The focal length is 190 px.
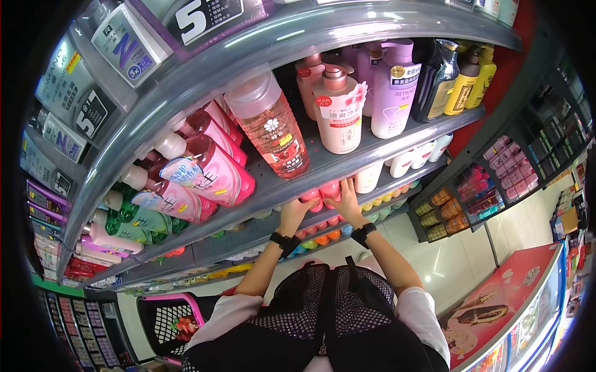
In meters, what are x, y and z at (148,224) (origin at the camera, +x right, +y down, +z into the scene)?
(-0.330, 0.066, 0.281)

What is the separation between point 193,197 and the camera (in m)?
0.298

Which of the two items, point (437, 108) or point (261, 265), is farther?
point (261, 265)

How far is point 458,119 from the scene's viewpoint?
1.140 feet

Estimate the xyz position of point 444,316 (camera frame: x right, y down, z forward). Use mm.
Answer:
(1007, 930, 926)

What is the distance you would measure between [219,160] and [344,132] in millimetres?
202

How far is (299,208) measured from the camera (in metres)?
0.501

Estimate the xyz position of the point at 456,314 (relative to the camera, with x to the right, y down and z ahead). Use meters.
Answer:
(1.062, 0.887, 0.846)

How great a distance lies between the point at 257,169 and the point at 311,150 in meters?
0.123

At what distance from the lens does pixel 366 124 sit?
1.186ft

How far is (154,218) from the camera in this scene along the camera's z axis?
28.3 centimetres

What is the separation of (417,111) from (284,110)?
0.307 m

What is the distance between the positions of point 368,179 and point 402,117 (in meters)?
0.286

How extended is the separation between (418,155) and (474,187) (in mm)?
307

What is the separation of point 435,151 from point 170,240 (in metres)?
0.891

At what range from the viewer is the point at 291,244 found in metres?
0.489

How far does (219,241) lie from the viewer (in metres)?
0.707

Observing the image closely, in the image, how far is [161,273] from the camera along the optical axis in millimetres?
769

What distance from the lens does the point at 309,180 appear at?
0.372 metres
